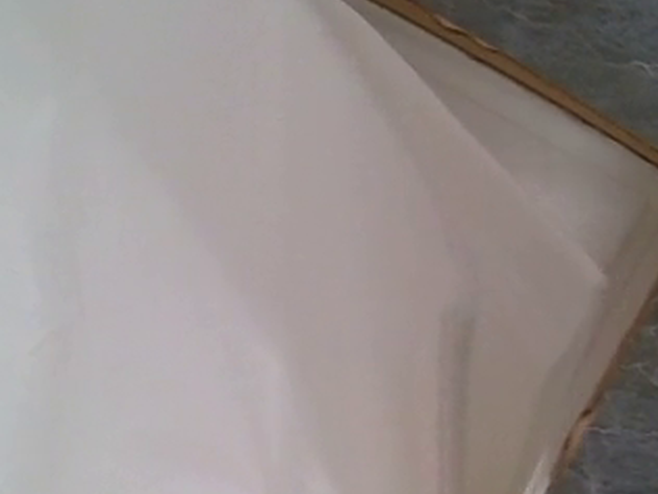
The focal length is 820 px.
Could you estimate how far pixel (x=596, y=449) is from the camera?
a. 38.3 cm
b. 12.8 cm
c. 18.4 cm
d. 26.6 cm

c

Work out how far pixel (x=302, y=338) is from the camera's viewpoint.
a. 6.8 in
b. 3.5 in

a

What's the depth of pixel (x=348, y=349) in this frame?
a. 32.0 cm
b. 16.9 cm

b

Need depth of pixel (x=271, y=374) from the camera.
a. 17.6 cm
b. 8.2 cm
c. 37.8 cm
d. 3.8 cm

a

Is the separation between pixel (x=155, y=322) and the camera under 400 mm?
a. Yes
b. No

a

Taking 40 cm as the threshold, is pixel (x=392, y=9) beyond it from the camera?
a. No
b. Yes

a

